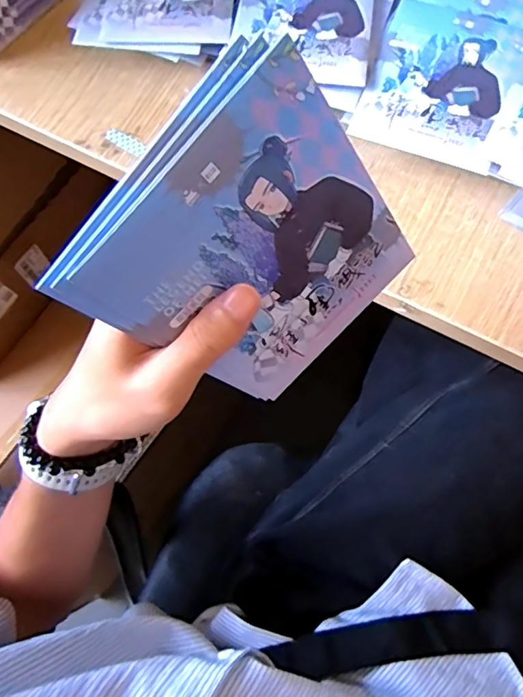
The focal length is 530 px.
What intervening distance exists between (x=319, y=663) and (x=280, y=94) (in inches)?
15.84

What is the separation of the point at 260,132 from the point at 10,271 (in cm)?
65.9

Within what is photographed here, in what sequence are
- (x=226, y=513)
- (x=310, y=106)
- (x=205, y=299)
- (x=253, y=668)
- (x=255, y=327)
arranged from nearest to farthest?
(x=310, y=106) < (x=205, y=299) < (x=255, y=327) < (x=253, y=668) < (x=226, y=513)

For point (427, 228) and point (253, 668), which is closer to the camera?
point (253, 668)

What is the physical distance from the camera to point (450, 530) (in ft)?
1.42

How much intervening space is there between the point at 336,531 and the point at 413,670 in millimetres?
116

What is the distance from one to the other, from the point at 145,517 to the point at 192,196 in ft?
3.44

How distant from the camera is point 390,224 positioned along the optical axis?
0.838ft

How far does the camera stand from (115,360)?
22.8 centimetres

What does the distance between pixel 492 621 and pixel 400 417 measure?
183mm

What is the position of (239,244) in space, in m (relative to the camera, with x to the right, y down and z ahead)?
(-0.009, -0.042, 0.213)

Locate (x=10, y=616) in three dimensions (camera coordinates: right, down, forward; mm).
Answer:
(-176, 188, 374)

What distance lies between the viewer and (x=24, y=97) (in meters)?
0.47

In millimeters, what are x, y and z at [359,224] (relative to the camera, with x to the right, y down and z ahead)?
(45, -56, 242)

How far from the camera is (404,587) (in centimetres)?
43.5

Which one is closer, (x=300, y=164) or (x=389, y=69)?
(x=300, y=164)

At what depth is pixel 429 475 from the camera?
1.465 ft

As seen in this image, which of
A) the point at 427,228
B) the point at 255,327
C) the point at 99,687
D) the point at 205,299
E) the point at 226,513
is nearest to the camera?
the point at 205,299

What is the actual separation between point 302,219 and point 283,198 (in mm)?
16

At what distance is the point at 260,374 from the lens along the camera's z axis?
275 millimetres

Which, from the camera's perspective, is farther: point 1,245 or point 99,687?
point 1,245

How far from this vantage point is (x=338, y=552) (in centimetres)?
45.4

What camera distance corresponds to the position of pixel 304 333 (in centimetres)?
27.1
